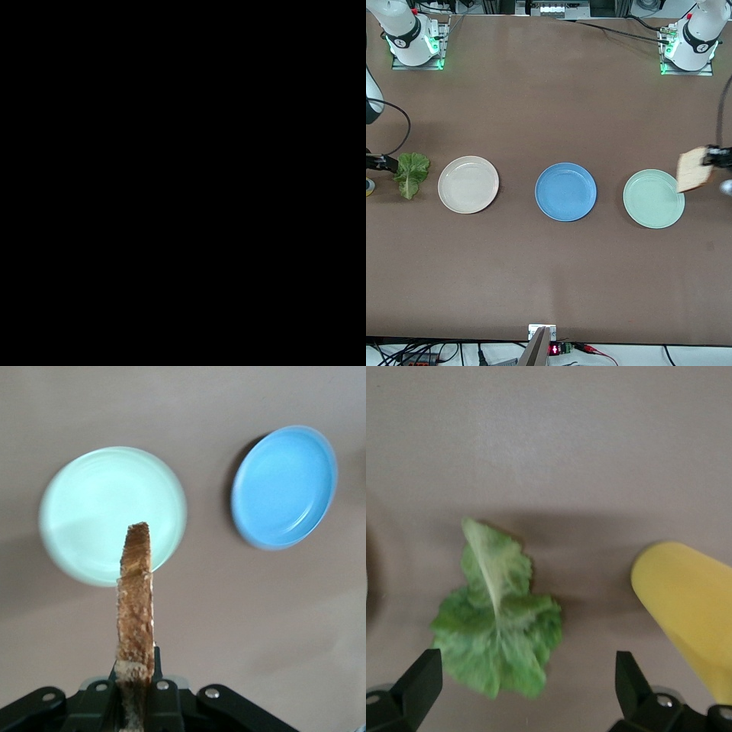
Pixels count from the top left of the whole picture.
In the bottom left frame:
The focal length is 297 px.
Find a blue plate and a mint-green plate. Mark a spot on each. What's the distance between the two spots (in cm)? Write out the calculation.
Blue plate: at (284, 486), depth ~ 50.5 cm
Mint-green plate: at (112, 514), depth ~ 43.8 cm
Offset in the image plane ~ 29.0 cm
Depth offset = 50.5 - 43.8 = 6.7 cm
Total distance = sqrt(offset in the image plane**2 + depth offset**2) = sqrt(29.0**2 + 6.7**2) = 29.8 cm
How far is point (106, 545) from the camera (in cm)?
44.9
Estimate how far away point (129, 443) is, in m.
0.42
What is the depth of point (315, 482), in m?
0.52
